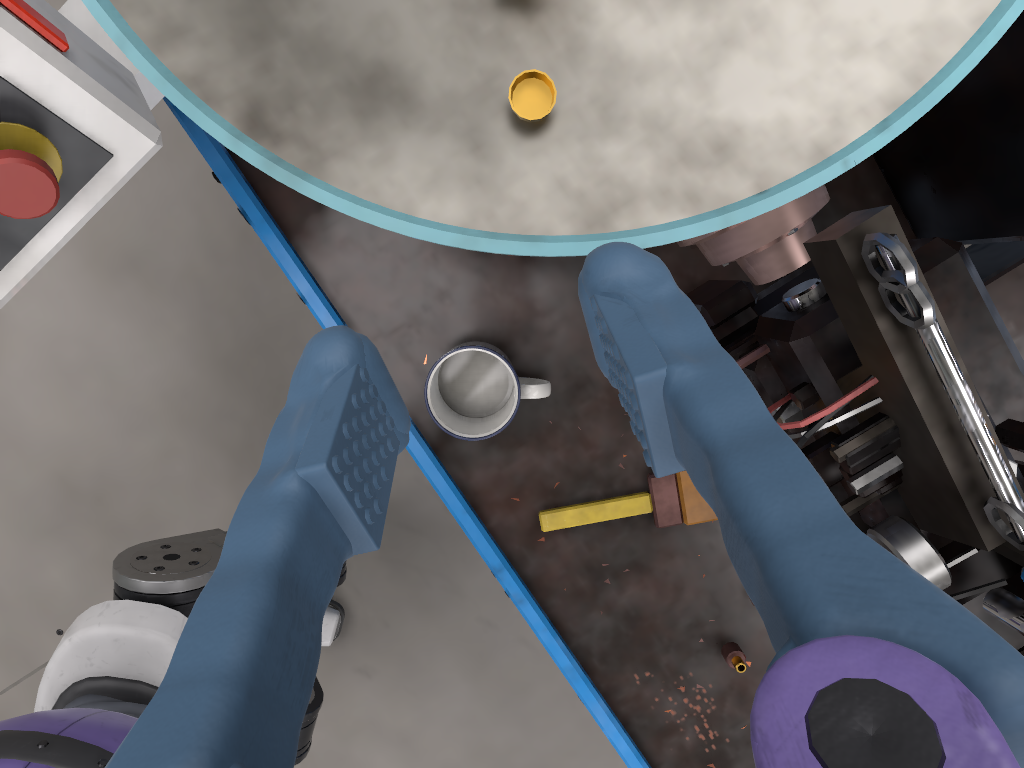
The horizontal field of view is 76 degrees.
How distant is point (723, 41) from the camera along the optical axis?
9.34 inches

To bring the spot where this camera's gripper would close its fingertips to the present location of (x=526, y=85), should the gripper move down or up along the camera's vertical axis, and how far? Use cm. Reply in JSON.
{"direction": "up", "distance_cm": 10.2}

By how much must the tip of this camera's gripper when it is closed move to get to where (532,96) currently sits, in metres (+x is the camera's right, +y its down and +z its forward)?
(0.012, -0.098, 0.103)

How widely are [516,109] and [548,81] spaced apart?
0.049 feet

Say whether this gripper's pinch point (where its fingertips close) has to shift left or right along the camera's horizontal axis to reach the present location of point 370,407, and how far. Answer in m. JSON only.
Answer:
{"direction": "left", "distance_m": 0.022}

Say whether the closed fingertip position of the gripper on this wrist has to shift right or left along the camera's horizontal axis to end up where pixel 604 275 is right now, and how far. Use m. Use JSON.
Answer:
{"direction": "right", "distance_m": 0.022}

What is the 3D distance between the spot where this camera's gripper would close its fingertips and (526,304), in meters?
0.535

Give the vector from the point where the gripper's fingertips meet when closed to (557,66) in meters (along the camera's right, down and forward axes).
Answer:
(0.021, -0.109, 0.103)

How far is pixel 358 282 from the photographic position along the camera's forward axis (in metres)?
0.660

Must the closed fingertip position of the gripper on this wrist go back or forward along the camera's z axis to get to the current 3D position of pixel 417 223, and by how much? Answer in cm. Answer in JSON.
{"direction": "forward", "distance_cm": 9.4}

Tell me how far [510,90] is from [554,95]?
0.62 inches

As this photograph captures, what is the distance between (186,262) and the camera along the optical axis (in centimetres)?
142.2

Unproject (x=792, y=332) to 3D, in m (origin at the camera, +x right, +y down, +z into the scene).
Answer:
(0.183, -0.034, 0.426)

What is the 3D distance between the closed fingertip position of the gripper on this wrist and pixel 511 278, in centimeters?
53.5

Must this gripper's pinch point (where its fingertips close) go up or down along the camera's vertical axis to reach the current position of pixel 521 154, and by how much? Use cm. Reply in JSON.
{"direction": "up", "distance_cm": 7.7}

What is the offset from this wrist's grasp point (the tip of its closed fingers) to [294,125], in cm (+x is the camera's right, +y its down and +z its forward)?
(-7.3, -8.5, 9.7)

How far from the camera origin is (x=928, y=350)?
31.7 centimetres

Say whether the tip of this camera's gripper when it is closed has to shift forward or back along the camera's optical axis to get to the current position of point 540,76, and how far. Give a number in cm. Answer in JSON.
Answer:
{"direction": "forward", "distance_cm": 10.0}

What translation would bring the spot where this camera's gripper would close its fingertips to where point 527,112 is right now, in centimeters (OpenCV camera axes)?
(1.1, -9.3, 10.4)

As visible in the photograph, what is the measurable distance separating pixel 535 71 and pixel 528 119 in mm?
17
